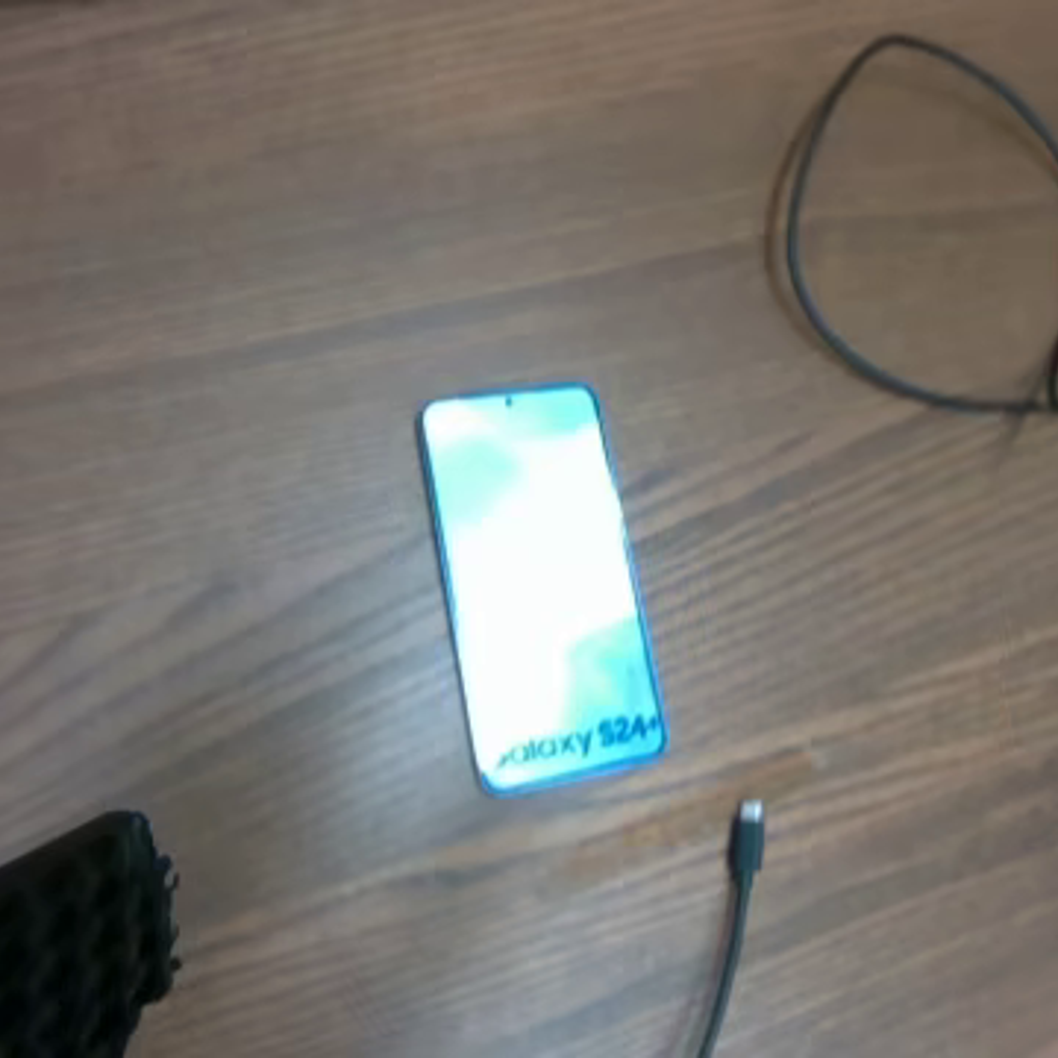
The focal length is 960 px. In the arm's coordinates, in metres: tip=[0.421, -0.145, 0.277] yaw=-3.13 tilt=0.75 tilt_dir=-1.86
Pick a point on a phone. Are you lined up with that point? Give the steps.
Phone: at (553, 659)
Where the gripper would land if it went straight down: (415, 799)
Gap right in the picture ≈ 0.050 m
Gap up in the picture ≈ 0.054 m
Picture right, in the arm's axes = (cos(yaw), sin(yaw)) = (cos(-3.13), sin(-3.13)) = (-1.000, -0.012)
Picture up, in the arm's axes = (-sin(yaw), cos(yaw)) = (0.012, -1.000)
Move = gap right · picture right + gap up · picture up = 0.050 · (-1.000, -0.012) + 0.054 · (0.012, -1.000) = (-0.049, -0.055) m
Goal = tip + move = (0.421, -0.145) + (-0.049, -0.055) = (0.372, -0.200) m
Distance to move = √((-0.049)² + (-0.055)²) = 0.074 m
Lined up (within 0.02 m)? 0.074 ≥ 0.02, so no
